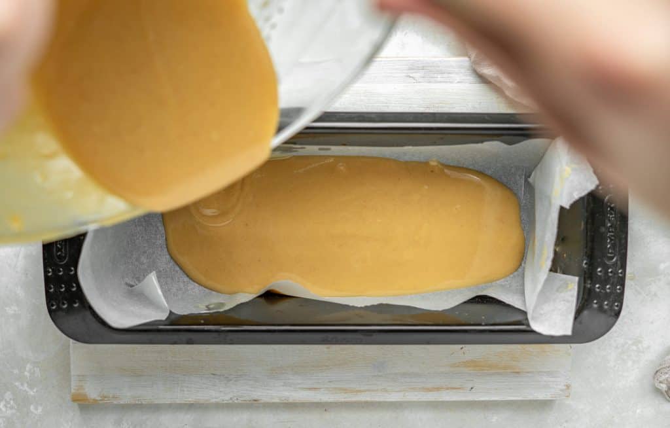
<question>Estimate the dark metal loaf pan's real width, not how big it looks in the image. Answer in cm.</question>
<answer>11.7 centimetres.</answer>
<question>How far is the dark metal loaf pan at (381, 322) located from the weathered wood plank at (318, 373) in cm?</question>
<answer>6.0 centimetres.</answer>
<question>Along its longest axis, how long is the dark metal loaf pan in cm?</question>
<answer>29.3 centimetres.</answer>
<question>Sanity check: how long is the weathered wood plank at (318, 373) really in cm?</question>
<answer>27.2 centimetres.</answer>
